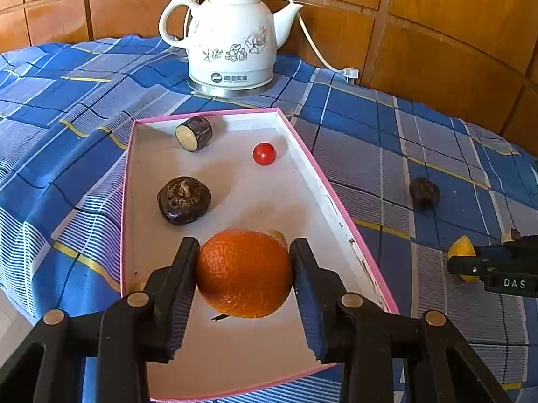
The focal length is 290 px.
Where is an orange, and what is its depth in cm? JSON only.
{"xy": [244, 268], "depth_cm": 9.5}
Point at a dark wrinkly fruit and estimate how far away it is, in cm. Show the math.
Pixel: (184, 199)
Opposite edges: (162, 214), (205, 185)
Apparent span = √((205 − 162)² + (214 − 185)²) = 52 px
True span ≈ 4.7 cm
Depth = focal length × true span ÷ apparent span = 290 × 4.7 ÷ 52 = 26.2 cm
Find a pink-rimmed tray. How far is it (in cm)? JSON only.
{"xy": [228, 357], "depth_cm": 16.9}
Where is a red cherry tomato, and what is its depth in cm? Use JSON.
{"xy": [264, 154], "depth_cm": 31.0}
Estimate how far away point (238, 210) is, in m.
0.271
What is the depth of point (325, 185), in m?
0.267
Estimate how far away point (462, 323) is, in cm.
18.1
